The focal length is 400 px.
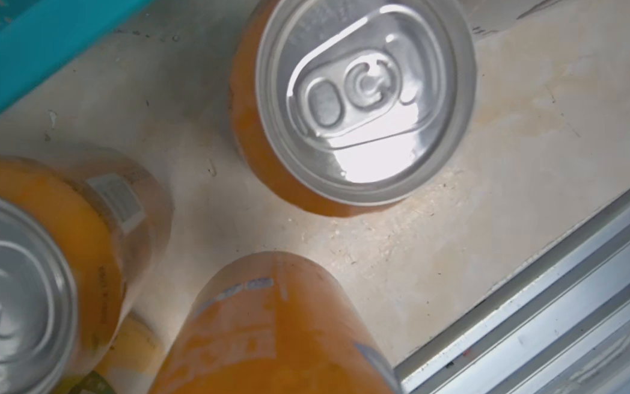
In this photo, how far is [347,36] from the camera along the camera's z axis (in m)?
0.09

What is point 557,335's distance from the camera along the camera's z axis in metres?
0.26

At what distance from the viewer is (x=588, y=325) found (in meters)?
0.26

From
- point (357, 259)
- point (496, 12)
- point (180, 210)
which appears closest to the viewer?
point (496, 12)

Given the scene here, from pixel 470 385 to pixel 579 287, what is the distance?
0.08m

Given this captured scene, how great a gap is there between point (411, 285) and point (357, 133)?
15.6 centimetres

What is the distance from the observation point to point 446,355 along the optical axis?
0.24 m

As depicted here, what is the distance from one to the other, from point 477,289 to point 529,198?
2.20 inches

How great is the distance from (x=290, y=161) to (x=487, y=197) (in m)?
0.17

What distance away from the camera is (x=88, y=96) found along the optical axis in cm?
18.1

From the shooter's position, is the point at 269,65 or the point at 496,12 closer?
the point at 269,65

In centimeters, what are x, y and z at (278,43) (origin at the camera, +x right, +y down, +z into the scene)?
(-0.8, -3.1, 8.8)

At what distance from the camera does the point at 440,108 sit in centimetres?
10.1

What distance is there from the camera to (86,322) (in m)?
0.09

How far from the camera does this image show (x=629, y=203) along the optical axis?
10.07 inches

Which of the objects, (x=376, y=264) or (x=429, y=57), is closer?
(x=429, y=57)

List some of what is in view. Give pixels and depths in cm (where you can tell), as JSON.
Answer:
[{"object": "orange Fanta can", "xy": [273, 374]}, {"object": "marble-patterned tabletop", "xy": [486, 186], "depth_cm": 23.5}]

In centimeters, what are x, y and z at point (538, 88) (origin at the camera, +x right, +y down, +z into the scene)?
(11.8, -5.5, 23.3)
